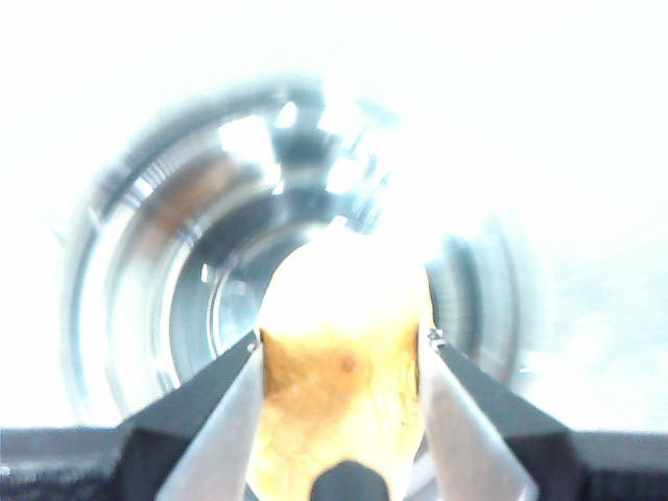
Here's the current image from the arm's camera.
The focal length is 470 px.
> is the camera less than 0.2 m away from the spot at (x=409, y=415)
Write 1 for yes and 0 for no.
1
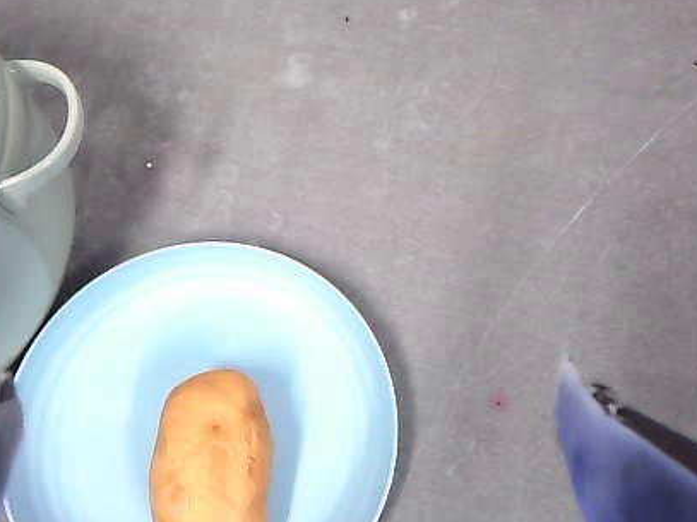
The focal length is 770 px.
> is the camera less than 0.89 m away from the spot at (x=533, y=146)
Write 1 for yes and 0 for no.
1
